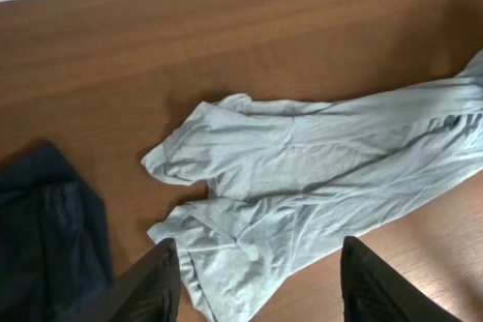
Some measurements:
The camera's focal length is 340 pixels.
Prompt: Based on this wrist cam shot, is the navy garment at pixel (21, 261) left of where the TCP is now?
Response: Yes.

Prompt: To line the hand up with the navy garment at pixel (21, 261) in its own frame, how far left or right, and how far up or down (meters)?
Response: 0.264 meters to the left, 0.210 meters down.

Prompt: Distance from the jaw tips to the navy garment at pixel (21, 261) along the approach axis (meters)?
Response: 0.194 meters.

